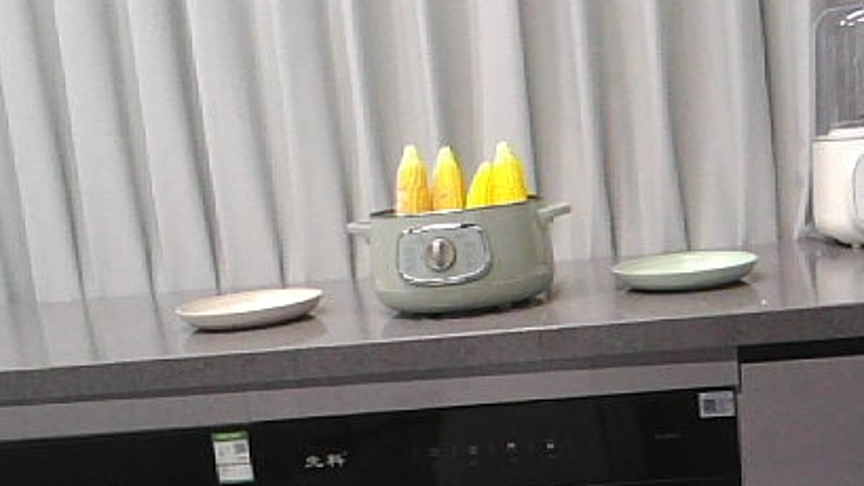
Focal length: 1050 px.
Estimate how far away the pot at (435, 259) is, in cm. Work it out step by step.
Actual span ≈ 22.9 cm
Endpoints: (373, 265), (550, 250)
Apparent span = √((550 − 373)² + (265 − 250)²) = 178 px
Depth = focal length × actual span ÷ apparent span = 1050 × 22.9 ÷ 178 = 135.1 cm
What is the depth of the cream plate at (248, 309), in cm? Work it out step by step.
Actual span ≈ 17.5 cm
Endpoints: (183, 317), (317, 301)
Apparent span = √((317 − 183)² + (317 − 301)²) = 135 px
Depth = focal length × actual span ÷ apparent span = 1050 × 17.5 ÷ 135 = 136.1 cm
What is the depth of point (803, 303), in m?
1.195
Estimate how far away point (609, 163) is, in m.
1.797
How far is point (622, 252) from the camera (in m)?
1.836
